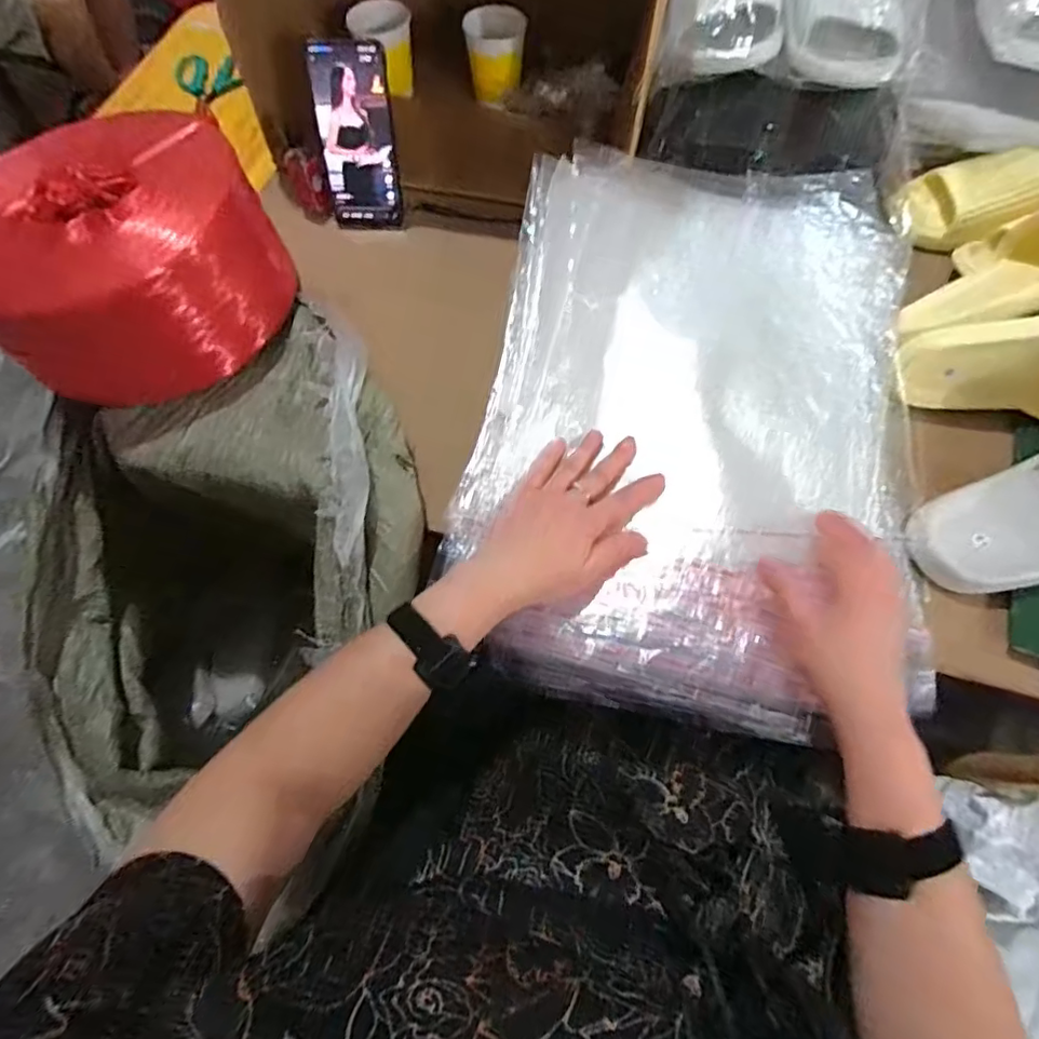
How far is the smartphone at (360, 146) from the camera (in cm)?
61.8
